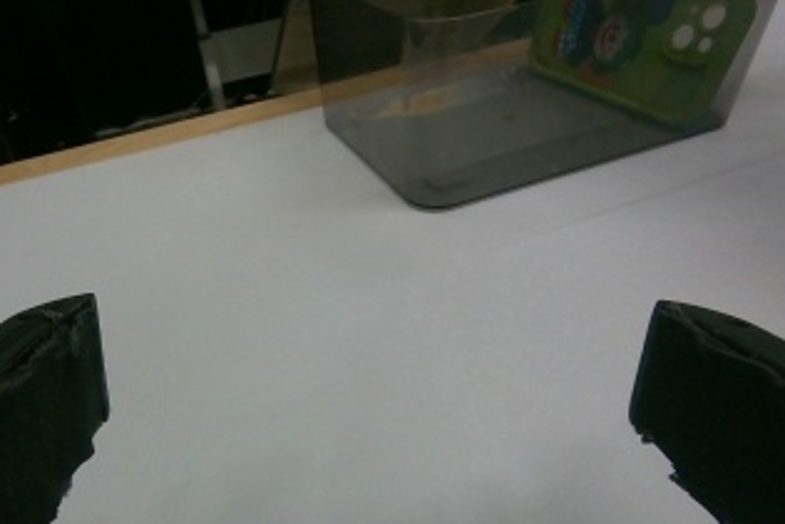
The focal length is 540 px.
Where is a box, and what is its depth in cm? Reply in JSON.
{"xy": [488, 93], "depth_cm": 26.4}
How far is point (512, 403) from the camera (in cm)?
19.7
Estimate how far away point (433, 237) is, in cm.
28.2
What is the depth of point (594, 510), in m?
0.164
